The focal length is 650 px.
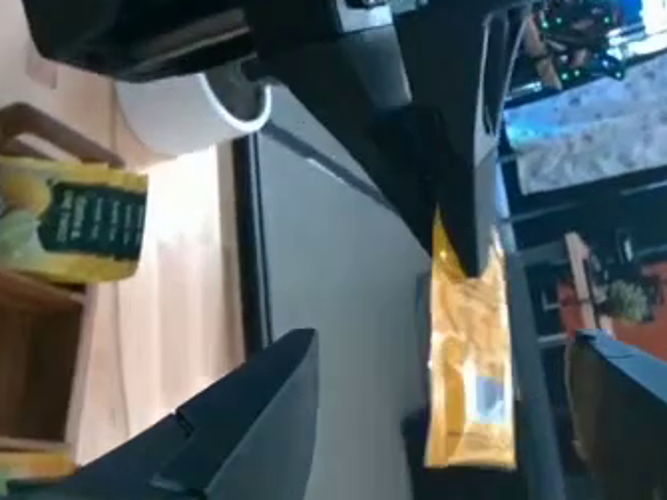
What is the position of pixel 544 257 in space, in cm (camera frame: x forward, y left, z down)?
(341.2, -114.4, 4.2)

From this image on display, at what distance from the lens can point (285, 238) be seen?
2.346 m

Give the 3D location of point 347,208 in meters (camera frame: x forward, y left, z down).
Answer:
(2.832, -0.069, -0.182)

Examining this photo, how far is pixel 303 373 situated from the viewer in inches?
3.57

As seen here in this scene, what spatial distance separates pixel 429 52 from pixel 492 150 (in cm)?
3.7

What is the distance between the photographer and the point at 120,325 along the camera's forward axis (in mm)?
443

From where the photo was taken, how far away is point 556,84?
12.911ft

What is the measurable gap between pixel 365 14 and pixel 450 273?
0.067 metres

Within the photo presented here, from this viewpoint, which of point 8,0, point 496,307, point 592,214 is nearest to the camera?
point 496,307

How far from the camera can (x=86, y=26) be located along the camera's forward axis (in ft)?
0.562

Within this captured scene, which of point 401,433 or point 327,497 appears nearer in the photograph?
point 327,497

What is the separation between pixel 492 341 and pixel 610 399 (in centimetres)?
7.6

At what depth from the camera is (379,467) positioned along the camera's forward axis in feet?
8.509

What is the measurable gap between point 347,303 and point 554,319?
1.321 meters

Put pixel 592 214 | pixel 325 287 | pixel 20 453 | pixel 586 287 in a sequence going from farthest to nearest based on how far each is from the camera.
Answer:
pixel 592 214, pixel 586 287, pixel 325 287, pixel 20 453

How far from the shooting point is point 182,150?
520mm

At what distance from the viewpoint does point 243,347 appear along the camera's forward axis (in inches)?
21.78

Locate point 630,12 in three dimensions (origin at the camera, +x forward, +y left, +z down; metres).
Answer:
(3.657, -1.749, -1.397)

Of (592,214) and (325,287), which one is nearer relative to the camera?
(325,287)

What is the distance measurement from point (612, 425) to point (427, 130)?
8.3 cm

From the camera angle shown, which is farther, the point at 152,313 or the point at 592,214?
the point at 592,214

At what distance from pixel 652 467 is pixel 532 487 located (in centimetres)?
281.5

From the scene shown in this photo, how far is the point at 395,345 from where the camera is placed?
2983 millimetres
